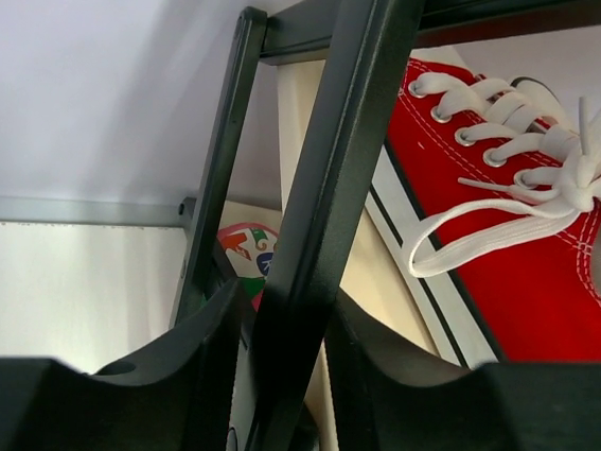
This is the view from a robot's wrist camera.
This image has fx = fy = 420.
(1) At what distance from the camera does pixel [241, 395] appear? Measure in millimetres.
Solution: Roughly 130 millimetres
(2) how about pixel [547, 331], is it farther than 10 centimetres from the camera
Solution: Yep
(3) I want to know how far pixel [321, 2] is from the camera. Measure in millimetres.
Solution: Roughly 171 millimetres
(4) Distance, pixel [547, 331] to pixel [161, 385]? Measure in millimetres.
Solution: Roughly 137 millimetres
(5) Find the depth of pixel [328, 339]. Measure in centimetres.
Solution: Roughly 11.6 centimetres
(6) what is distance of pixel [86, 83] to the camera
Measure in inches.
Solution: Roughly 10.4 inches
